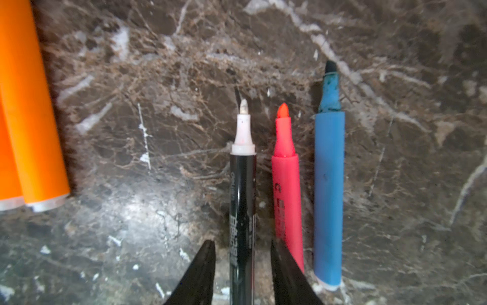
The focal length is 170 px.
pre-approach end effector alignment for the blue pen at x=329, y=197 ... Right by 0.047 meters; up by 0.025 meters
hand move to the black pen at x=242, y=211 ... Left by 0.000 meters; up by 0.024 meters; forward by 0.002 meters
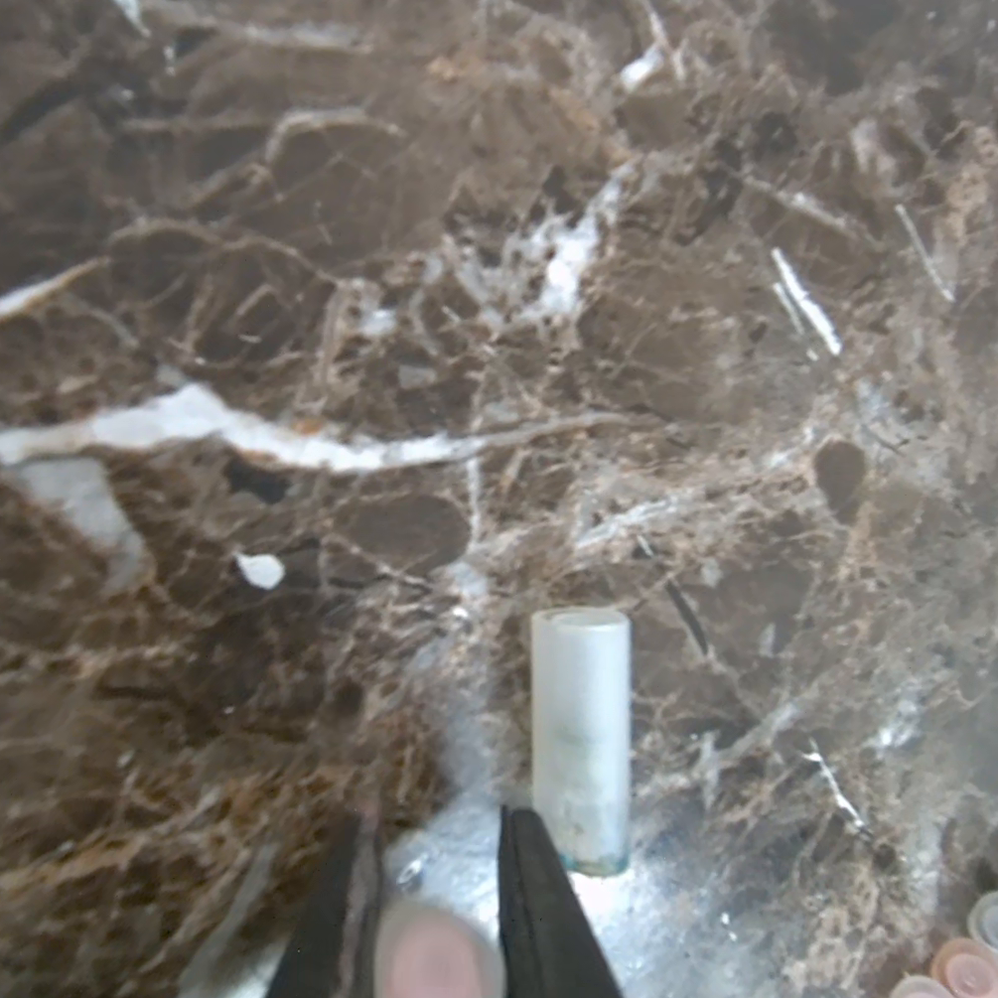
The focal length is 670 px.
pre-approach end effector alignment for the loose cap at x=582, y=733 ... Right by 0.022 meters; up by 0.008 meters
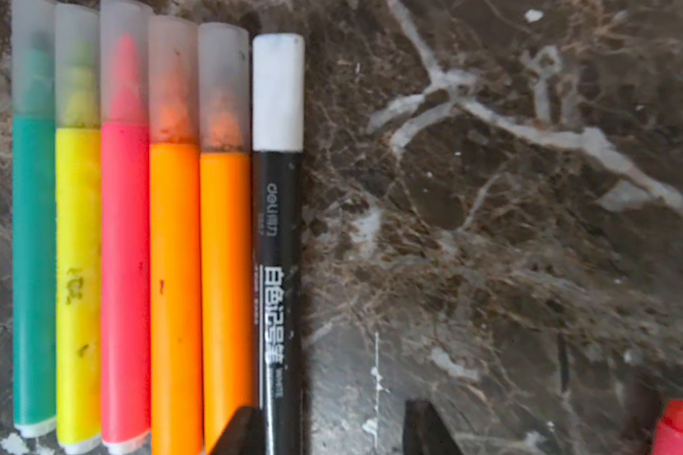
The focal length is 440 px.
pre-approach end effector alignment for the white cap ... Left by 0.017 meters; up by 0.051 meters
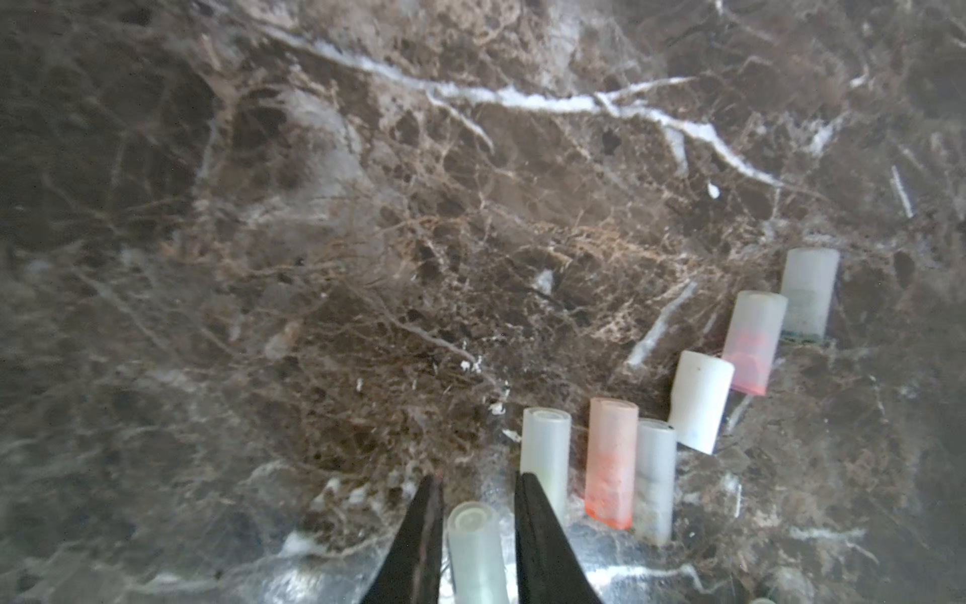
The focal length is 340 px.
pre-approach end effector alignment for the translucent cap at x=473, y=548 ... Left by 0.002 meters; down by 0.022 meters
